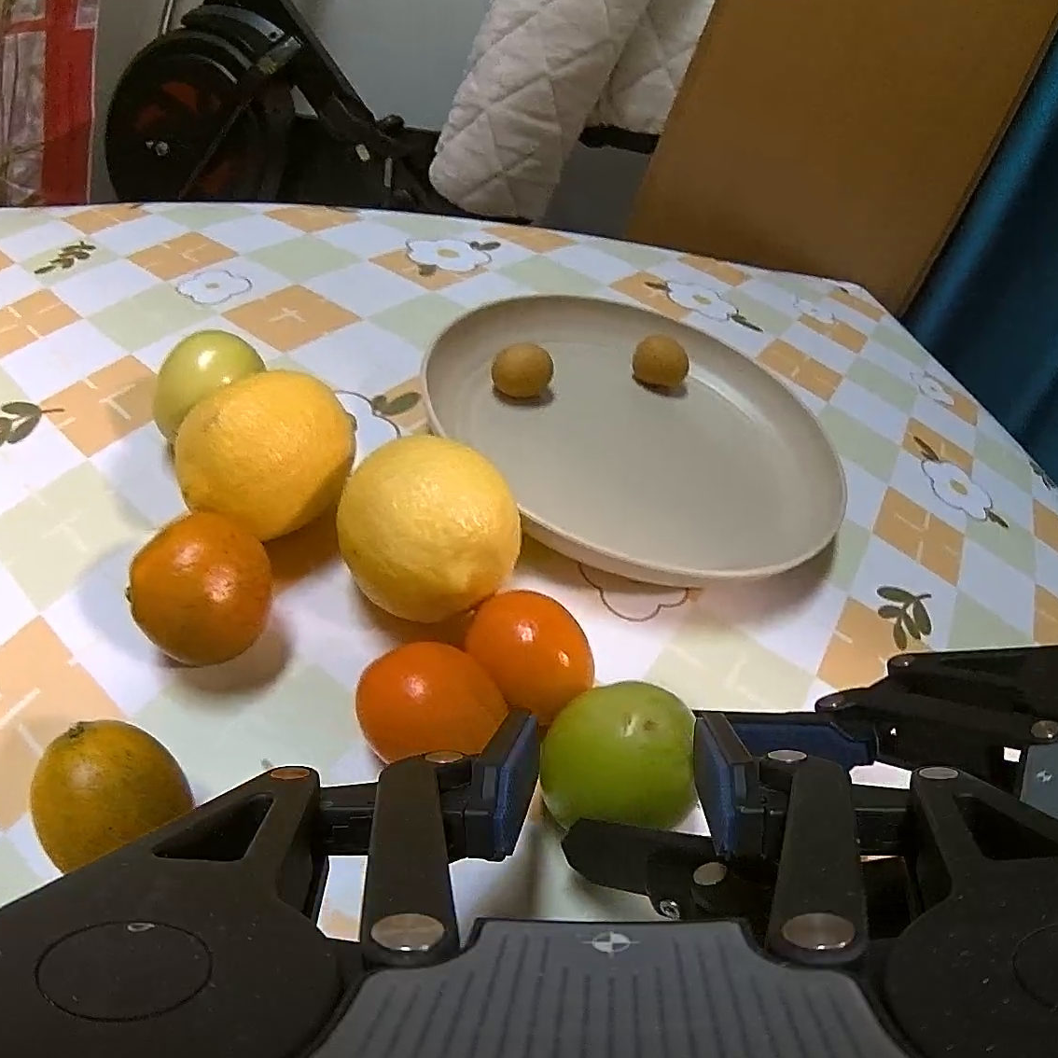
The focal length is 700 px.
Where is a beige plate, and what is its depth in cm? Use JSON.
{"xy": [719, 480], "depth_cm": 31.6}
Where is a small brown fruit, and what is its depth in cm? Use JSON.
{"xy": [662, 362], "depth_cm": 34.3}
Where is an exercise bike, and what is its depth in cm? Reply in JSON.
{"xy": [201, 122], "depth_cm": 86.3}
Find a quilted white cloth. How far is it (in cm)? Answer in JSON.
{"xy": [594, 21], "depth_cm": 60.9}
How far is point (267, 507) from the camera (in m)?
0.193
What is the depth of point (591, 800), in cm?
16.4
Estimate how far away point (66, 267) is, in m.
0.290
